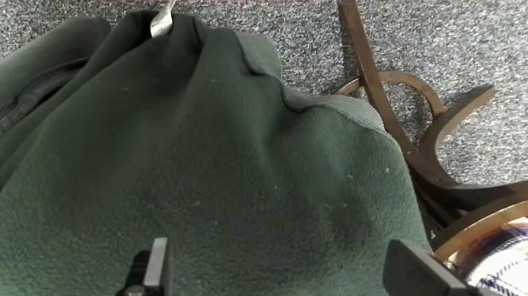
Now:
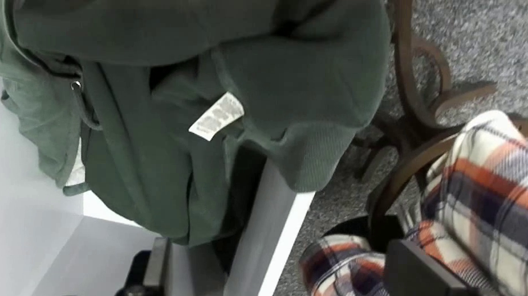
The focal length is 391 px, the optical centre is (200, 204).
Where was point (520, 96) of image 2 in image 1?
[526, 89]
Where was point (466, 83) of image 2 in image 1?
[459, 95]
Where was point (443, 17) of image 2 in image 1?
[409, 41]
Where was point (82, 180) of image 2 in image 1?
out of view
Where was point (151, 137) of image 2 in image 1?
out of view
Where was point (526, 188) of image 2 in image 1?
out of view
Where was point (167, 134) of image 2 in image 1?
out of view
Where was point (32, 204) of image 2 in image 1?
out of view
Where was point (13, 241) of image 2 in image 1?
out of view
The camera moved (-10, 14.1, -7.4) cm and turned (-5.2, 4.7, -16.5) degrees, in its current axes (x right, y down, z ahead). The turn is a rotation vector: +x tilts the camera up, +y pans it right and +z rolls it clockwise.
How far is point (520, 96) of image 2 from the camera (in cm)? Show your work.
Match in image 1: (526, 89)
Lens distortion: small
Corrected for the turn = (526, 89) rotated by (5.2, -4.7, 16.5) degrees = (503, 149)
Shift in y = 149 - 96 = 53 px
Pixels from centre = 149 - 204 = -55 px
Depth = (focal length * move down - pixels from centre * move ahead) / shift = (391 * 14.1 - (-55) * (-7.4)) / 53 = (5513.1 - 407) / 53 = 5106.1 / 53 = 96.3 cm
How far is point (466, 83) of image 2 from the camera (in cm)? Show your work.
Match in image 1: (459, 95)
Lens distortion: small
Corrected for the turn = (459, 95) rotated by (5.2, -4.7, 16.5) degrees = (444, 135)
Shift in y = 135 - 83 = 52 px
Pixels from centre = 135 - 204 = -69 px
Depth = (focal length * move down - pixels from centre * move ahead) / shift = (391 * 14.1 - (-69) * (-7.4)) / 52 = (5513.1 - 510.6) / 52 = 5002.5 / 52 = 96.2 cm
